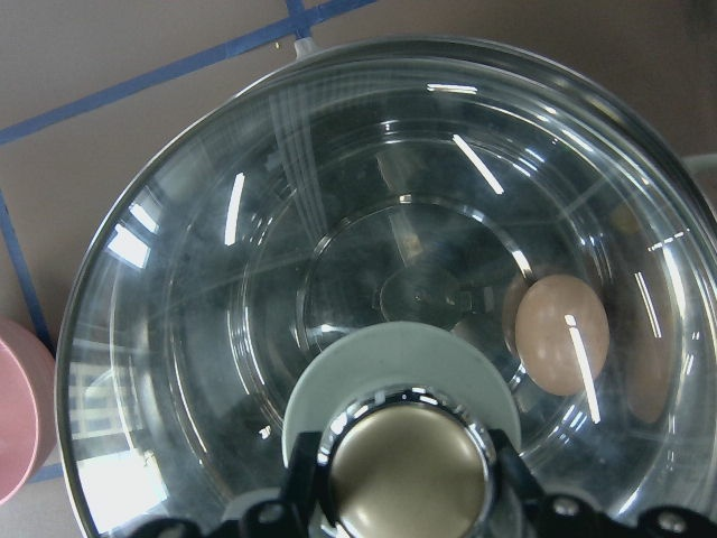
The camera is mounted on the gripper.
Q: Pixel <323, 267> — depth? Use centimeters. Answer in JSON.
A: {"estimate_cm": 28.3}
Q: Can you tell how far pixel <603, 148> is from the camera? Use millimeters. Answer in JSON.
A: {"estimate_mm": 185}
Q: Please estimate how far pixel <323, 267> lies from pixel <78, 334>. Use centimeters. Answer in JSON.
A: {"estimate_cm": 12.8}
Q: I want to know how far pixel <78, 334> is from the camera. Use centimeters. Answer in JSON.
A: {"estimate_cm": 18.7}
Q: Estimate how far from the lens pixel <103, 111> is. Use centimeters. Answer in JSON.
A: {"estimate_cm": 34.2}
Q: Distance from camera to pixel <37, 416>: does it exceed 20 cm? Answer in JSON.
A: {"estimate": true}
